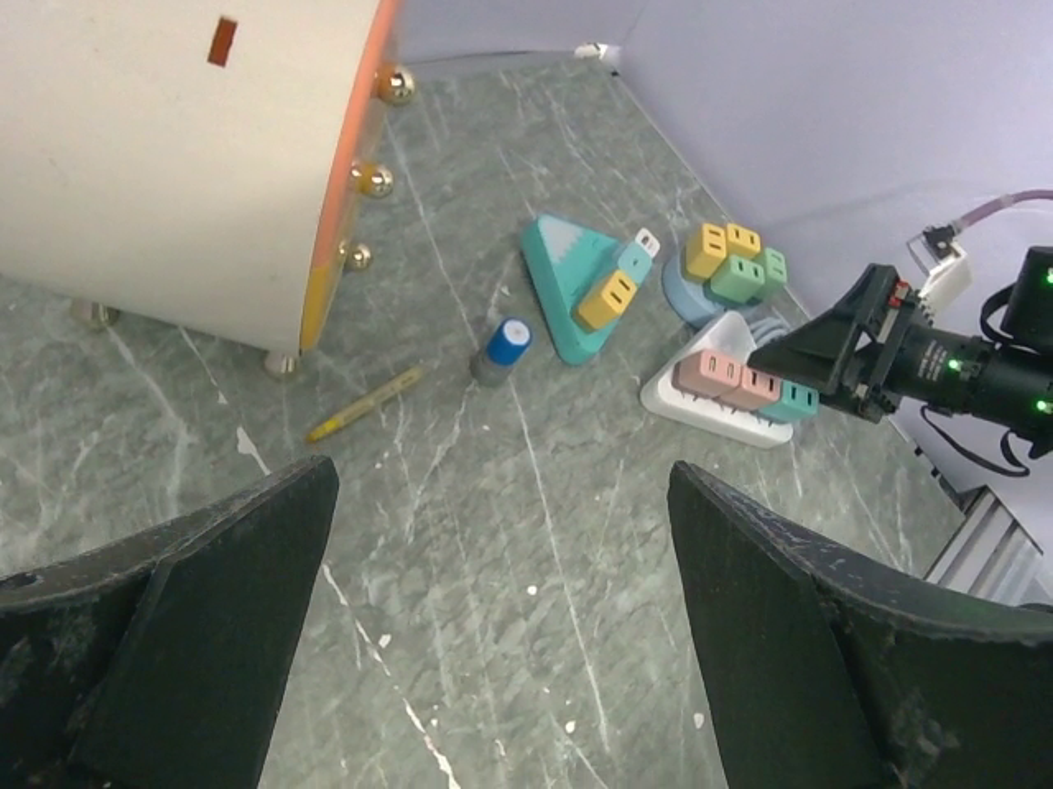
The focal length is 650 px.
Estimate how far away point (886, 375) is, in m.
0.474
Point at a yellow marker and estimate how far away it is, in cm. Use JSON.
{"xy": [367, 403], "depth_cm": 47.8}
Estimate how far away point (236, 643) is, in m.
0.102
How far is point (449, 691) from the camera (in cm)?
42.1
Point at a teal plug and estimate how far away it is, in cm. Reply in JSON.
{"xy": [798, 401], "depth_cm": 56.0}
